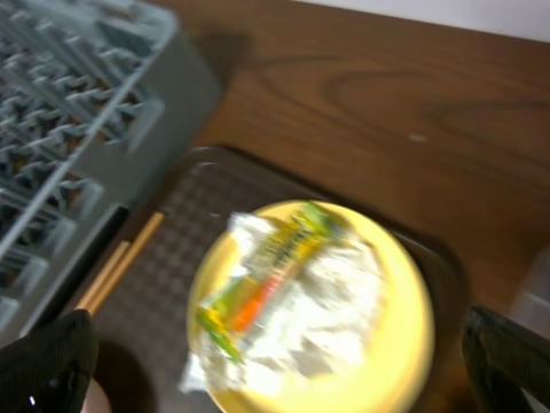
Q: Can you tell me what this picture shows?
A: A blurry view from above of a round yellow plate with shiny, crumpled packaging on it, sitting on a dark tray next to a grey rack and a pair of thin wooden sticks on a brown wood surface.
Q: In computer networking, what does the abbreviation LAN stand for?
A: Local area network
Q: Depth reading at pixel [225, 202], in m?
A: 0.364 m
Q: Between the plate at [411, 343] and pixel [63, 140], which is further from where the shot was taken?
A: pixel [63, 140]
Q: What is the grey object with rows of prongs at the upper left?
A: A dish rack
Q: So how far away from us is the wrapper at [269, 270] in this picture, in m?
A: 0.298 m
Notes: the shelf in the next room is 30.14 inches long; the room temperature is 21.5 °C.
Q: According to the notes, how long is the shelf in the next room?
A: 30.14 inches
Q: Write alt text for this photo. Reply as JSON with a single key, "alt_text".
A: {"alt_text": "Blurry overhead view of a yellow plate holding crumpled wrappers, on a dark tray beside a grey rack on a wooden table"}
